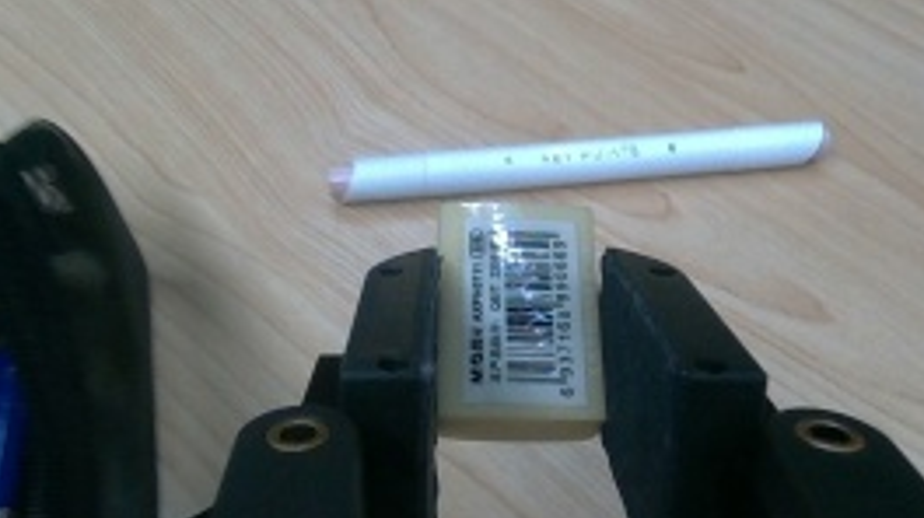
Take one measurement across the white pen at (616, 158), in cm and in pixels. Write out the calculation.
Actual span ≈ 14.4 cm
Endpoints: (330, 183), (829, 141)
Span in the image = √((829 - 330)² + (183 - 141)²) = 501 px
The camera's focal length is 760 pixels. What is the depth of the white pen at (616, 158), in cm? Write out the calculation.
Distance = focal length × actual span / span in the image = 760 × 14.4 / 501 = 21.8 cm
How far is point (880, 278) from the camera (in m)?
0.208
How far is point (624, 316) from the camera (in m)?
0.091
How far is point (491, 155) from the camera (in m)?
0.219
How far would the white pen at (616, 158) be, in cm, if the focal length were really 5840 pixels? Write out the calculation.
Distance = focal length × actual span / span in the image = 5840 × 14.4 / 501 = 167.9 cm
